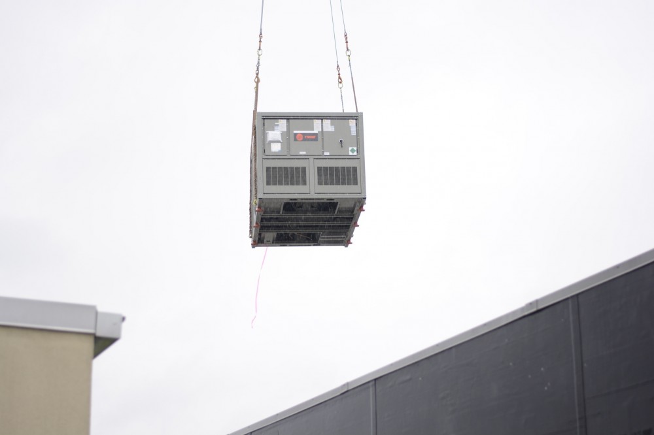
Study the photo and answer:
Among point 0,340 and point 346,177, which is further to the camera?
point 346,177

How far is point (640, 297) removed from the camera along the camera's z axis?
1012cm

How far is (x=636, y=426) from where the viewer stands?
10031 mm

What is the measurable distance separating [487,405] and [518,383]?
624 mm

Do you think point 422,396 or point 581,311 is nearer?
point 581,311

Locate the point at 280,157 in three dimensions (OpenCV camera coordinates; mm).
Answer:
(-701, -897, 16172)

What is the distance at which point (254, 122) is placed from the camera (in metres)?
16.5

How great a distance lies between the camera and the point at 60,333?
7.65m

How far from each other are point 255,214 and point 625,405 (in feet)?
25.0

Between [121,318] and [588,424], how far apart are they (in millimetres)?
5088

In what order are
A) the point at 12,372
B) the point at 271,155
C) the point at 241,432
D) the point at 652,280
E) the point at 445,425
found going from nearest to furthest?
the point at 12,372
the point at 652,280
the point at 445,425
the point at 271,155
the point at 241,432

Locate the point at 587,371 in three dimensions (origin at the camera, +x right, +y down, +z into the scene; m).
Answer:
(2.58, 1.53, 10.67)

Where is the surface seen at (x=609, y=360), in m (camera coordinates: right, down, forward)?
(2.72, 1.39, 10.41)

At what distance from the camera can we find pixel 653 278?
996 centimetres

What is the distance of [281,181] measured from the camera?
52.5 feet

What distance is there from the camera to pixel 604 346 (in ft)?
34.4

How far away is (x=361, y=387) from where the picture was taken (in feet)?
50.1

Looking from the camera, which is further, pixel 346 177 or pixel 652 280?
pixel 346 177

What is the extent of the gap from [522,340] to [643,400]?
1872mm

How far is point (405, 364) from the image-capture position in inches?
547

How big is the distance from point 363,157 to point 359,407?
3.79 meters

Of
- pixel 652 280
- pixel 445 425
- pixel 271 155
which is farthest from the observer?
pixel 271 155

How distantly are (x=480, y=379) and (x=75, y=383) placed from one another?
595 cm
